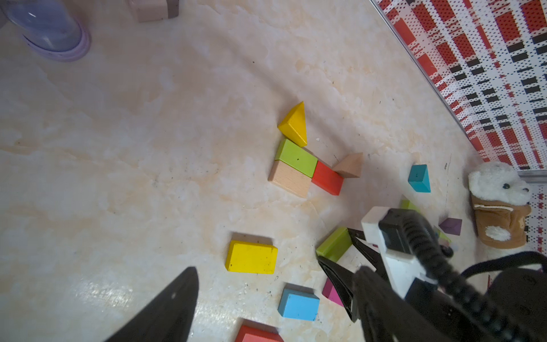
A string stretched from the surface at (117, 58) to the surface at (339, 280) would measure 34.1 centimetres.
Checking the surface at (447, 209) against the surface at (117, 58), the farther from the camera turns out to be the surface at (447, 209).
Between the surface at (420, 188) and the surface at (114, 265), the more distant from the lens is the surface at (420, 188).
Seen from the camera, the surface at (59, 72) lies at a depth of 17.1 centimetres.
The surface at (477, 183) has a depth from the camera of 53.3 centimetres.
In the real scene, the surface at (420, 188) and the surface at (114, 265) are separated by 52.7 centimetres, point to point.
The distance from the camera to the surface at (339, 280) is 24.7 centimetres.
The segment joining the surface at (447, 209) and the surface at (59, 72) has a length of 74.6 centimetres.
